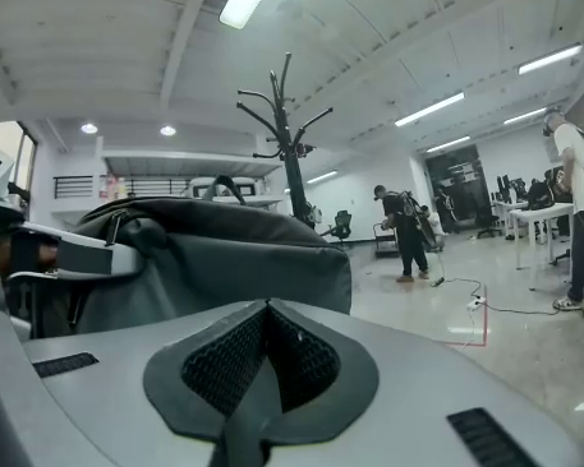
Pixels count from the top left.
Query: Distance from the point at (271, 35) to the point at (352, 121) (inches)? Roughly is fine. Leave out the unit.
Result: 92
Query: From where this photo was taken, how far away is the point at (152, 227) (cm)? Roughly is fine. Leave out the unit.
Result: 14
